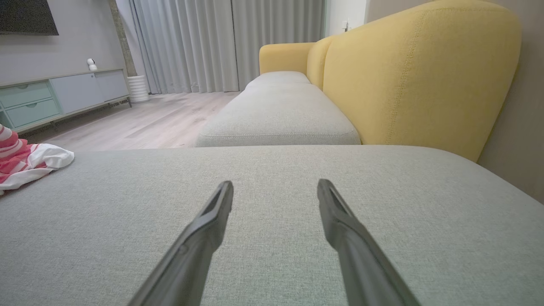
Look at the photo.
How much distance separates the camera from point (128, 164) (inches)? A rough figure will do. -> Around 16 in.
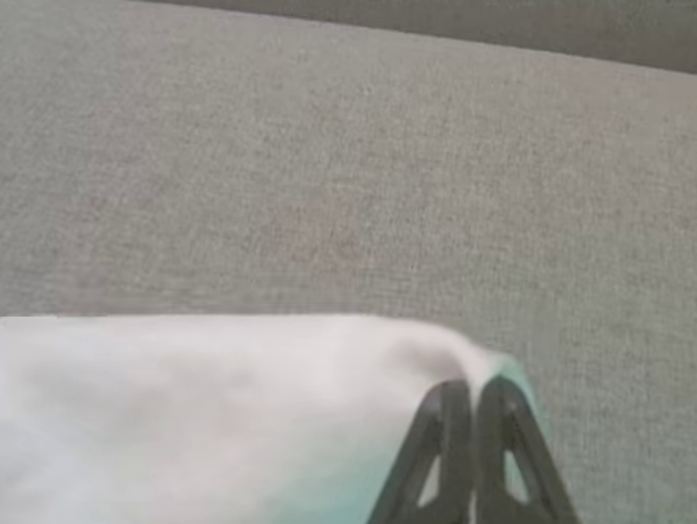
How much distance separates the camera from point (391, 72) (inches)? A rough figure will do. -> Around 11 in.
